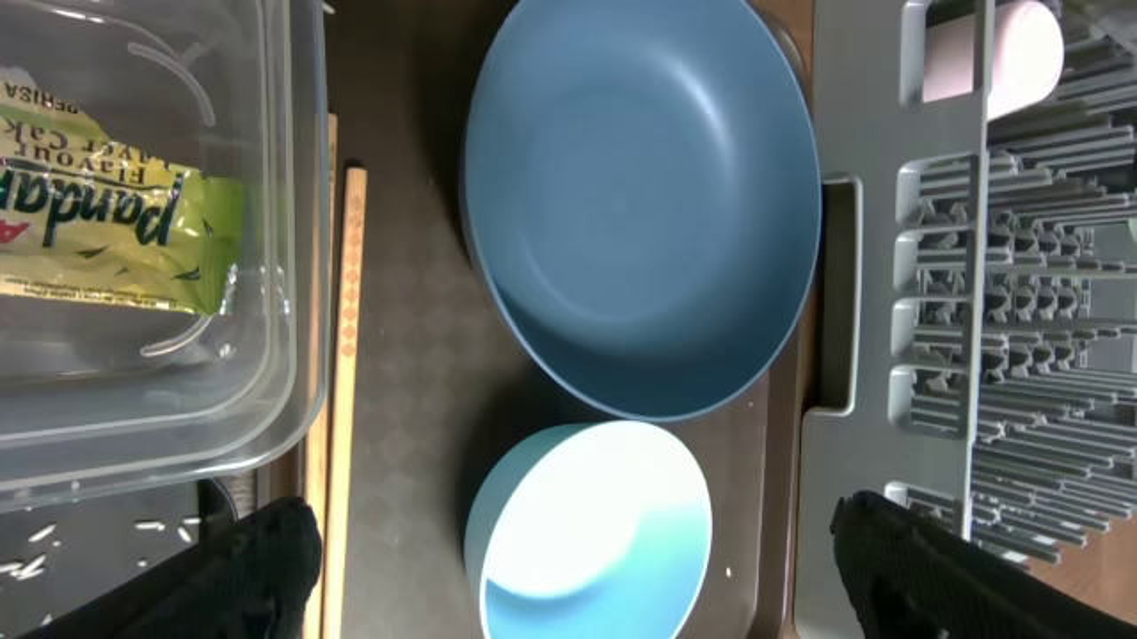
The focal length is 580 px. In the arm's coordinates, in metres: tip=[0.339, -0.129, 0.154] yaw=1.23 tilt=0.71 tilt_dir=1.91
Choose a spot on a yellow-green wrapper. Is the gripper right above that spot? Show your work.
Yellow-green wrapper: at (119, 222)
Spot straight below the gripper: (348, 394)
Error right in the picture ≈ -0.068 m
Error up in the picture ≈ 0.058 m
Picture right, in the arm's axes = (cos(yaw), sin(yaw)) = (cos(1.23), sin(1.23)) = (0.334, 0.942)
Picture up, in the arm's axes = (-sin(yaw), cos(yaw)) = (-0.942, 0.334)
Move = error right × picture right + error up × picture up = -0.068 × (0.334, 0.942) + 0.058 × (-0.942, 0.334) = (-0.077, -0.045) m
Goal = tip + move = (0.339, -0.129) + (-0.077, -0.045) = (0.262, -0.174) m
Distance to move = √((-0.077)² + (-0.045)²) = 0.089 m
Lined up (within 0.02 m)? 0.089 ≥ 0.02, so no
